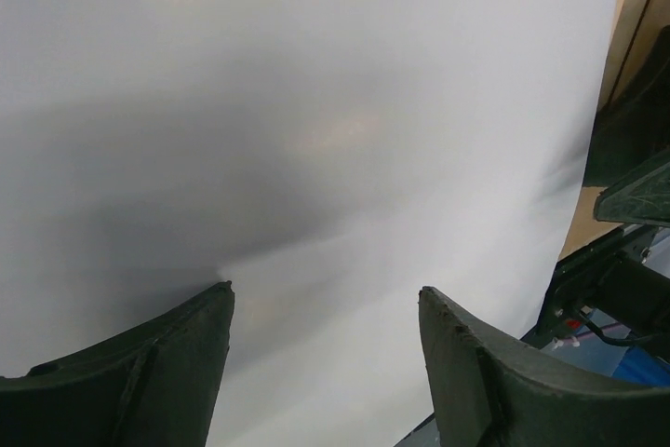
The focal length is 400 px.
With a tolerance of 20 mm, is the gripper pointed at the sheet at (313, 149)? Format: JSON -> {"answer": false}
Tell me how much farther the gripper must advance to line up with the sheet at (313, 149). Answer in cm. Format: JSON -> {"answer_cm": 3.8}
